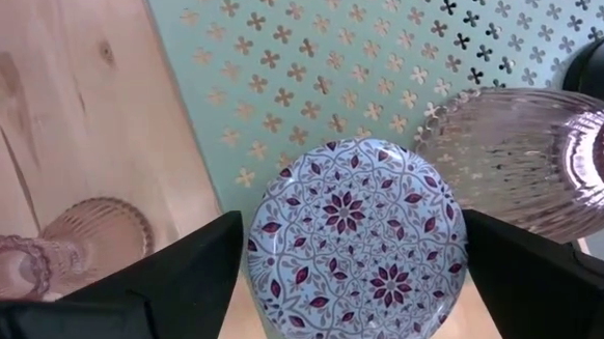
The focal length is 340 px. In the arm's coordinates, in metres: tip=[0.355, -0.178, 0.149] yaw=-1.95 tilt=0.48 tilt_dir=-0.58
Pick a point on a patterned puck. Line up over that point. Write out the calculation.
Patterned puck: at (354, 249)
Spot straight below the gripper: (360, 231)
Offset right in the picture ≈ -0.005 m
Offset up in the picture ≈ -0.003 m
Picture right, in the arm's axes = (cos(yaw), sin(yaw)) = (cos(-1.95), sin(-1.95)) = (-0.370, -0.929)
Picture up, in the arm's axes = (-sin(yaw), cos(yaw)) = (0.929, -0.370)
Move = offset right × picture right + offset up × picture up = -0.005 × (-0.370, -0.929) + (-0.003) × (0.929, -0.370) = (-0.001, 0.006) m
New position = tip + move = (0.355, -0.178) + (-0.001, 0.006) = (0.354, -0.172) m
Distance to move = √((-0.001)² + 0.006²) = 0.006 m
Lined up already (within 0.02 m)? 0.006 < 0.02, so yes
